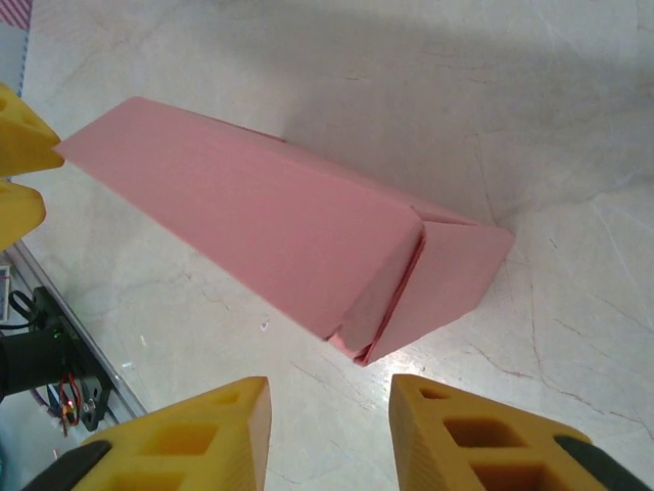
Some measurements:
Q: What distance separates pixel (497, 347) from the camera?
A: 18.7 cm
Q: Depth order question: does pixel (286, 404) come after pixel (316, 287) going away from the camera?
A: yep
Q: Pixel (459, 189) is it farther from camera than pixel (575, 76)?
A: yep
